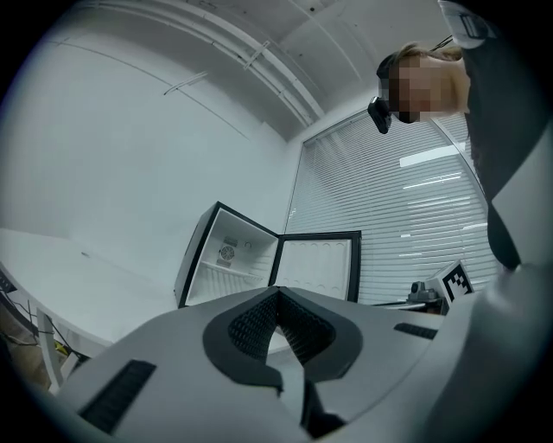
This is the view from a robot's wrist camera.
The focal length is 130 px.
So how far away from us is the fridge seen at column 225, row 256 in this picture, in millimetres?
approx. 730 mm
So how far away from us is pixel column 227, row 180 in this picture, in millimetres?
approx. 981 mm
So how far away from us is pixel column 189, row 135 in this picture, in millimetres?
approx. 807 mm
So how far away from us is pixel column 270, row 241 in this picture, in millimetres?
approx. 786 mm
